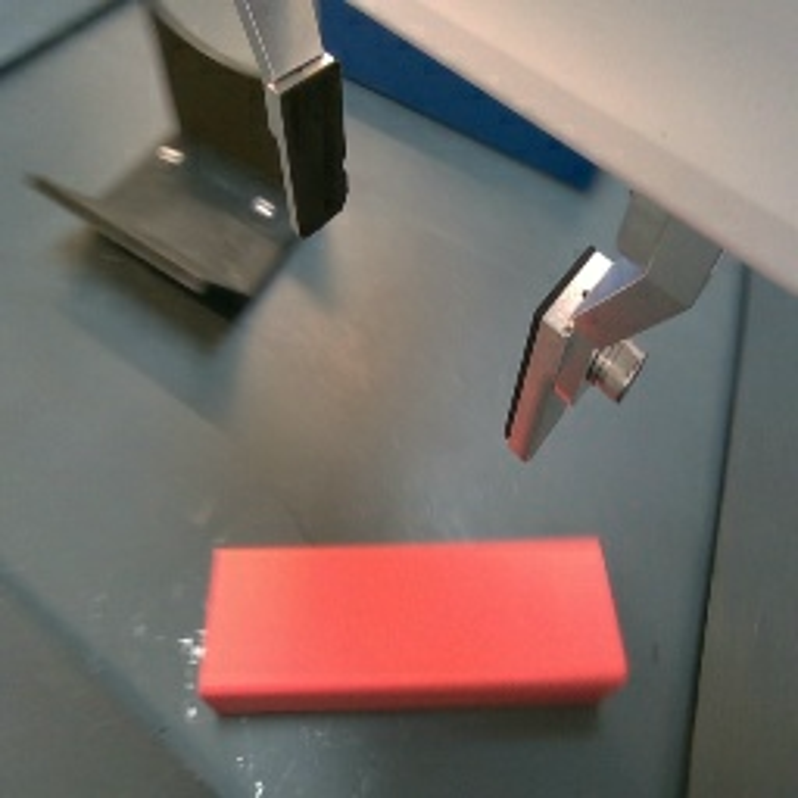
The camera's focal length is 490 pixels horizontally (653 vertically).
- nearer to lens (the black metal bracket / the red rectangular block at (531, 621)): The red rectangular block.
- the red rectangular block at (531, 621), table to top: 0.026 m.
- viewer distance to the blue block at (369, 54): 0.366 m.
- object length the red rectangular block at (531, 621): 0.148 m.
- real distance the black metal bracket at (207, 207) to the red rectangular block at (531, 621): 0.255 m.
